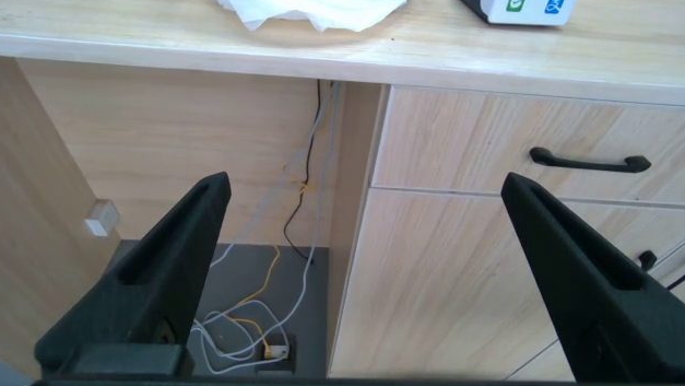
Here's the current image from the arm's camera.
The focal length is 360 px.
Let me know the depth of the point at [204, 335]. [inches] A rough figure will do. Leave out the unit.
40
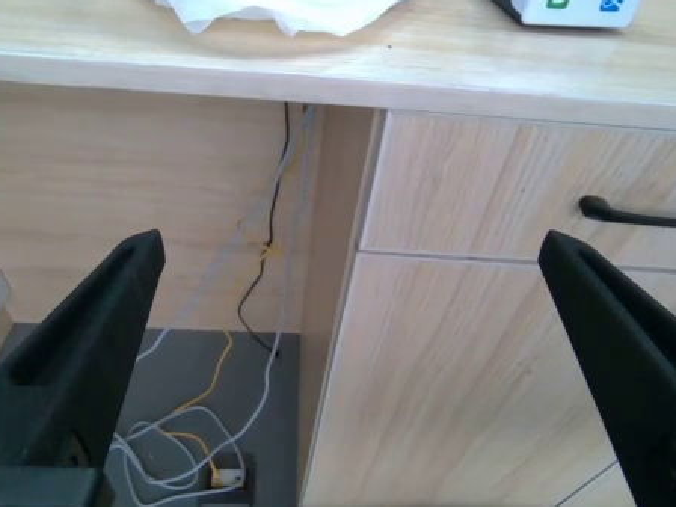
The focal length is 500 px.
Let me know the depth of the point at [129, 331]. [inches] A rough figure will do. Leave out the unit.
4
